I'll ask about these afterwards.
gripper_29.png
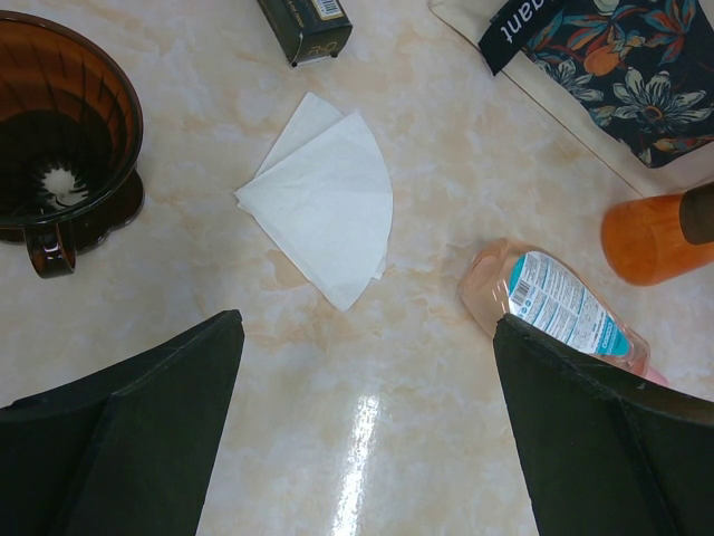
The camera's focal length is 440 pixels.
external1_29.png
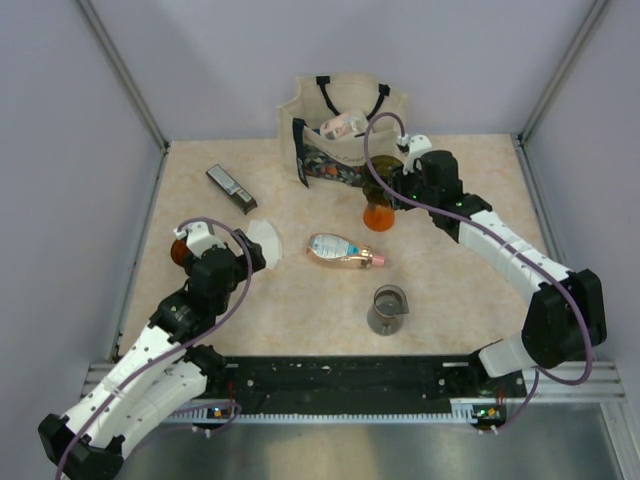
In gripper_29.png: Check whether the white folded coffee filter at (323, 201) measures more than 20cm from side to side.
no
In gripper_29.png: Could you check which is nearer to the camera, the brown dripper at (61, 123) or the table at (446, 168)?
The brown dripper is closer.
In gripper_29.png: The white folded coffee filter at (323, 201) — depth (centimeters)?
Approximately 31.9cm.
